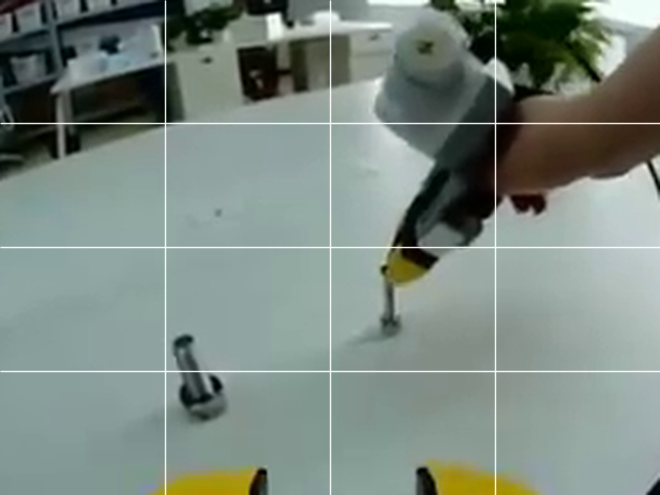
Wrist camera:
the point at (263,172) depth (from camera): 0.783 m
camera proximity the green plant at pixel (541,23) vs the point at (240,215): The point at (240,215)
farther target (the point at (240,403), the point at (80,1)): The point at (80,1)
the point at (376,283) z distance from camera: 0.485 m
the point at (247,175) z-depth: 0.781 m
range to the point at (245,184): 0.751 m
